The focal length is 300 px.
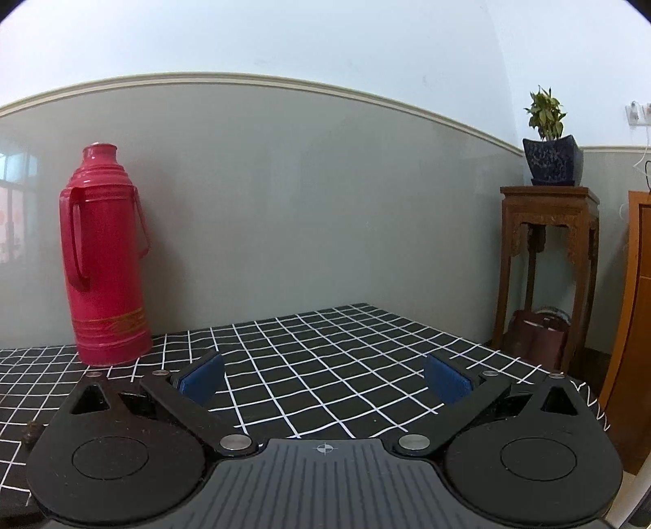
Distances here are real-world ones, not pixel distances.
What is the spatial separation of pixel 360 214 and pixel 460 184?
1.371 feet

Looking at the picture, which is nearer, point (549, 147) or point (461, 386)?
point (461, 386)

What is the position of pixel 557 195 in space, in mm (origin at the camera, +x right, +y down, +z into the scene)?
(678, -253, 674)

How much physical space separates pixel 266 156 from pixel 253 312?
0.334 meters

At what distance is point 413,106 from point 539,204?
0.482 meters

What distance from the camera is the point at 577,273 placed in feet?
2.154

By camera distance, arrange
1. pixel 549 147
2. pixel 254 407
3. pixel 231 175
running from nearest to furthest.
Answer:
pixel 254 407 → pixel 231 175 → pixel 549 147

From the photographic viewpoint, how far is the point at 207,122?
1.746 feet

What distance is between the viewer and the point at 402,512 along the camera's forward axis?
1.49 inches

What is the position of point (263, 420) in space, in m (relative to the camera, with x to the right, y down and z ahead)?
(-0.064, 0.145, 0.290)

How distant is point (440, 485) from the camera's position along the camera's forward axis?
4.3 cm

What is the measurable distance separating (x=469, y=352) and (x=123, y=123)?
75.9cm

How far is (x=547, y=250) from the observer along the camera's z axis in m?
0.987

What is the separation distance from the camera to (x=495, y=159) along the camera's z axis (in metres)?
0.974

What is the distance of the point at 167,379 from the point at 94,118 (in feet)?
2.125

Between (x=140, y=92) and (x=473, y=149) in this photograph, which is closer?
(x=140, y=92)

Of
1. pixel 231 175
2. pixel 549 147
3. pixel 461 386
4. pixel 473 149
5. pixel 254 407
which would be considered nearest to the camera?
pixel 461 386

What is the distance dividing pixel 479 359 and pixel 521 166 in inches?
44.22

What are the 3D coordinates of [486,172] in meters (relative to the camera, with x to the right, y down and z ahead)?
(0.588, -0.397, 0.948)

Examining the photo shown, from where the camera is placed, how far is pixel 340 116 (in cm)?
66.6

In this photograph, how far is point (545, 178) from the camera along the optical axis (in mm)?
739

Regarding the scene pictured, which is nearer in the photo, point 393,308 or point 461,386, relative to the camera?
point 461,386

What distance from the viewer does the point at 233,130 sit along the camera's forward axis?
560 mm
